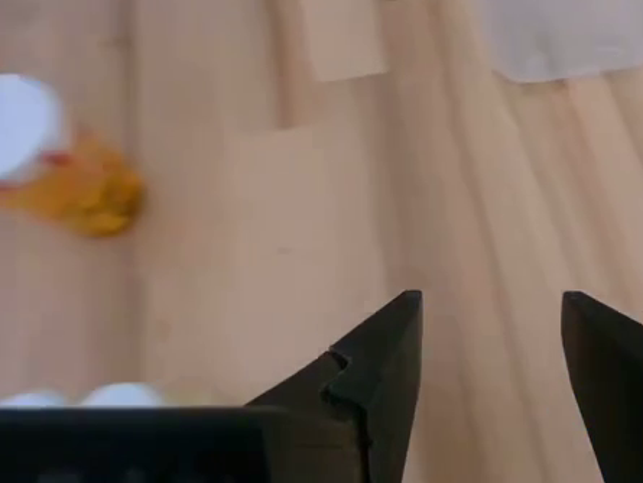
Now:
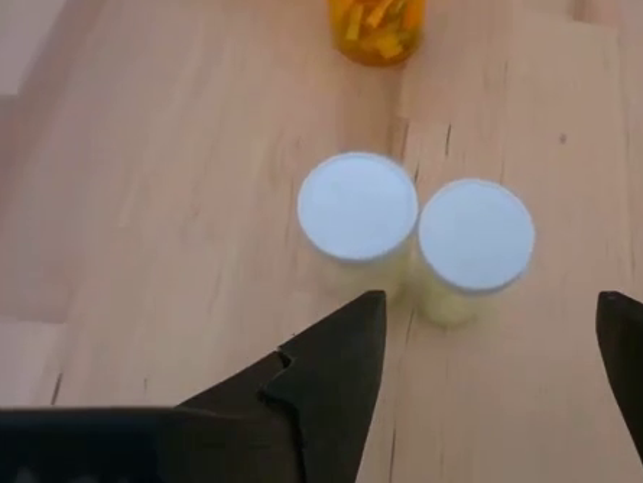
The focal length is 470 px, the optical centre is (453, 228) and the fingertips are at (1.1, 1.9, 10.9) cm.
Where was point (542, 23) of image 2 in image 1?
[252, 143]
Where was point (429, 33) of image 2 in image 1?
[151, 194]
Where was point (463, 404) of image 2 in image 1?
out of view
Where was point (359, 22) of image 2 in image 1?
[81, 208]
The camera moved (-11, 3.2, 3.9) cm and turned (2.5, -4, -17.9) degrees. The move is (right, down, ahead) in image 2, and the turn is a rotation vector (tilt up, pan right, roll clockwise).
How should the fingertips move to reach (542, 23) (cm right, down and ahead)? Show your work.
Same point in image 1: (252, 143)
Lens distortion: small
Without the rotation = (252, 143) rotated by (-2.5, 4, 17.9) degrees = (322, 115)
Disparity in x = 322 - 542 = -220 px
Pixels from centre = 322 - 453 = -131 px
Depth = (focal length × move right - pixels from centre × move ahead) / disparity = (470 × (-11) - (-131) × 3.9) / (-220) = (-5170 - (-510.9)) / (-220) = -4659.1 / (-220) = 21.2 cm
Right of the camera = (x - centre x) × depth / focal length = (542 - 453) × 21.2 / 470 = 4.0 cm
Down from the camera = (y - centre y) × depth / focal length = (23 - 228) × 21.2 / 470 = -9.2 cm
Offset = (right, down, depth) - fingertips = (4.0, -9.2, 21.2) - (1.1, 1.9, 10.9) = (2.9, -11.1, 10.3) cm
Between the fingers? no
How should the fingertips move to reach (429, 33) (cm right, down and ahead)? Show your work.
Same point in image 1: (151, 194)
Lens distortion: small
Without the rotation = (151, 194) rotated by (-2.5, 4, 17.9) degrees = (217, 133)
Disparity in x = 217 - 429 = -212 px
Pixels from centre = 217 - 453 = -236 px
Depth = (focal length × move right - pixels from centre × move ahead) / disparity = (470 × (-11) - (-236) × 3.9) / (-212) = (-5170 - (-920.4)) / (-212) = -4249.6 / (-212) = 20.0 cm
Right of the camera = (x - centre x) × depth / focal length = (429 - 453) × 20.0 / 470 = -1.0 cm
Down from the camera = (y - centre y) × depth / focal length = (33 - 228) × 20.0 / 470 = -8.3 cm
Offset = (right, down, depth) - fingertips = (-1.0, -8.3, 20.0) - (1.1, 1.9, 10.9) = (-2.1, -10.2, 9.1) cm
Between the fingers? no
